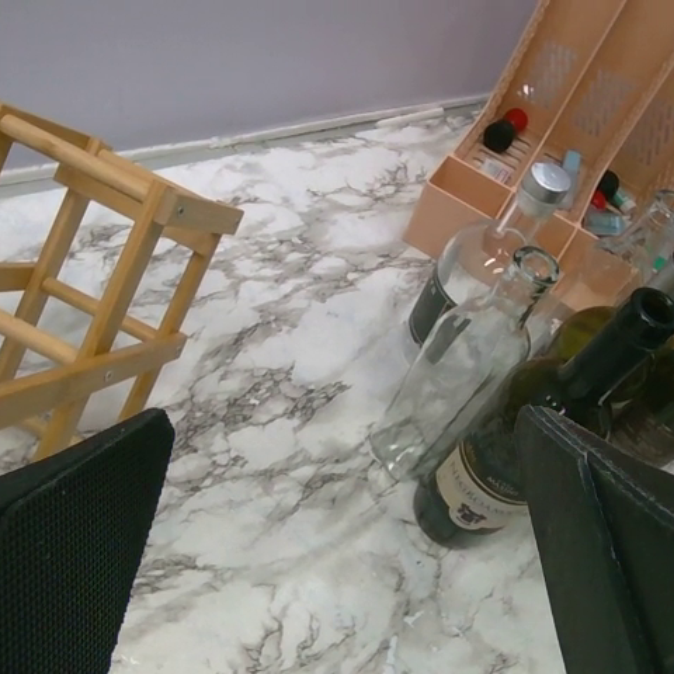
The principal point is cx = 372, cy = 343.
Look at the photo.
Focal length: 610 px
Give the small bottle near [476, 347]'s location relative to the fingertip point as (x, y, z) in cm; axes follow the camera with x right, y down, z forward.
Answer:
7.4, -1.7, 24.2
